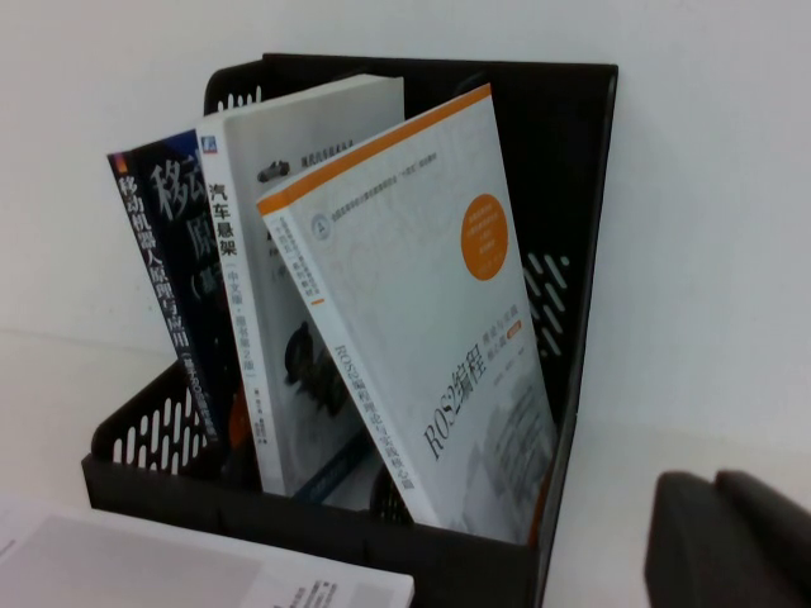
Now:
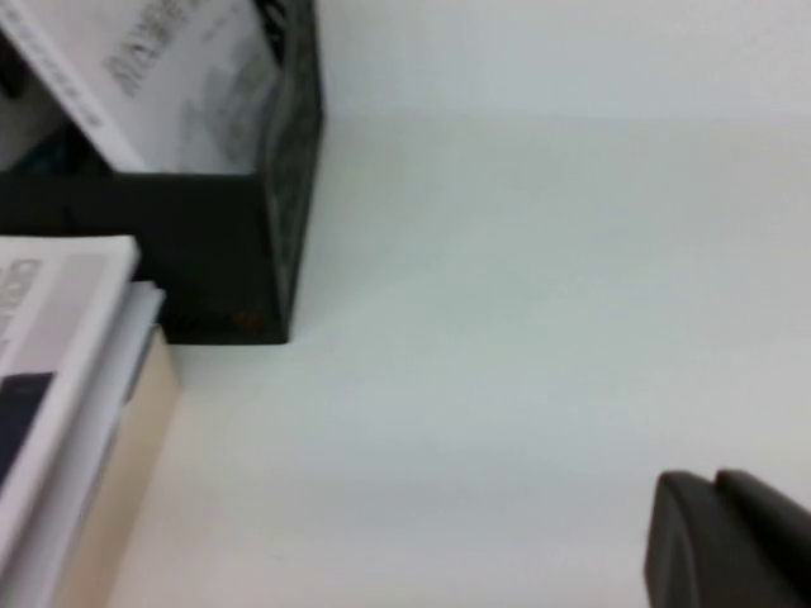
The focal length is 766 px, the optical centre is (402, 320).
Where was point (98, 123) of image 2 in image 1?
[410, 486]
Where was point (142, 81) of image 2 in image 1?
[445, 440]
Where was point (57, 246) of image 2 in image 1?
[352, 573]
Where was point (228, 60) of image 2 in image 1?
[509, 397]
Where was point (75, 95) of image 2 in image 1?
[398, 464]
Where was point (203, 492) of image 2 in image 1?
out of view
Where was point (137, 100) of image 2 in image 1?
[440, 459]
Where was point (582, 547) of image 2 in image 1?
out of view
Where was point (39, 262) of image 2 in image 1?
[335, 586]
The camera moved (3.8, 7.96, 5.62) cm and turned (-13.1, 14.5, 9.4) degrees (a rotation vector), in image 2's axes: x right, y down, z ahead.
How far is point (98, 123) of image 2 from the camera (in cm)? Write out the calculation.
Same point in image 1: (410, 486)
Lens distortion: small
With the camera's turn undone = (410, 486) rotated by (13.1, -14.5, -9.4) degrees = (228, 323)
Disparity in y = 323 - 123 = 200 px
Pixels from centre = 323 - 320 = 3 px
Depth = (focal length * move down - pixels from centre * move ahead) / disparity = (766 * 7.96 - 3 * 5.62) / 200 = (6097.36 - 16.86) / 200 = 6080.5 / 200 = 30.4 cm
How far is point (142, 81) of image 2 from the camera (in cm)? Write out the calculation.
Same point in image 1: (445, 440)
Lens distortion: small
With the camera's turn undone = (445, 440) rotated by (13.1, -14.5, -9.4) degrees = (254, 272)
Disparity in y = 272 - 81 = 191 px
Pixels from centre = 272 - 320 = -48 px
Depth = (focal length * move down - pixels from centre * move ahead) / disparity = (766 * 7.96 - (-48) * 5.62) / 191 = (6097.36 - (-269.76)) / 191 = 6367.12 / 191 = 33.3 cm
